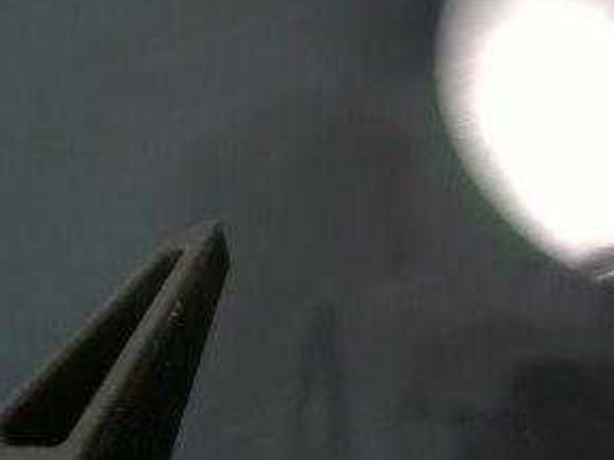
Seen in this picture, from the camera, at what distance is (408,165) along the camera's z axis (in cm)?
19.1

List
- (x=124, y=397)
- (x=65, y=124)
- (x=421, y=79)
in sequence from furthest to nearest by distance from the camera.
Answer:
1. (x=65, y=124)
2. (x=421, y=79)
3. (x=124, y=397)

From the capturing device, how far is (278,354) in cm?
18.8

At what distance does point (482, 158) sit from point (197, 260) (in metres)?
0.096

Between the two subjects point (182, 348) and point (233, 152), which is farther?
point (233, 152)

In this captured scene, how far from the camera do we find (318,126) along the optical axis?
7.90 inches

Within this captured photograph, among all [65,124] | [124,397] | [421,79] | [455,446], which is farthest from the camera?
[65,124]

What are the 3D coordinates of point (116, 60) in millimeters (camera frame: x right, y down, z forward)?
(-55, -50, 222)

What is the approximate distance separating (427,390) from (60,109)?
0.136 m

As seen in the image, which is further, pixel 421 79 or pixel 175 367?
pixel 421 79

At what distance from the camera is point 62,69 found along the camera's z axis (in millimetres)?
226

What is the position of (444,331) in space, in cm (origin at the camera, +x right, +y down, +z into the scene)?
(3.6, 2.7, 17.8)

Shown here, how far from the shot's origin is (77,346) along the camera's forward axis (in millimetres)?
96

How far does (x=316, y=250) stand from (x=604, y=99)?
88 mm

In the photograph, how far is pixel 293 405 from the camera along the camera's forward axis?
0.604ft

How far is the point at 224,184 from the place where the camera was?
204 millimetres

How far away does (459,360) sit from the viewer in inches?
6.88

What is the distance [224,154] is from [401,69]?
5.6 centimetres

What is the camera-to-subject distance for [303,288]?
7.51 inches

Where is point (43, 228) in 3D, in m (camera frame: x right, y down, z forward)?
(-0.073, 0.000, 0.215)

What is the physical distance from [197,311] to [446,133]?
103mm

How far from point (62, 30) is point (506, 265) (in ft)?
0.497

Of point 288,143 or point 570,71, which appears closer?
point 570,71
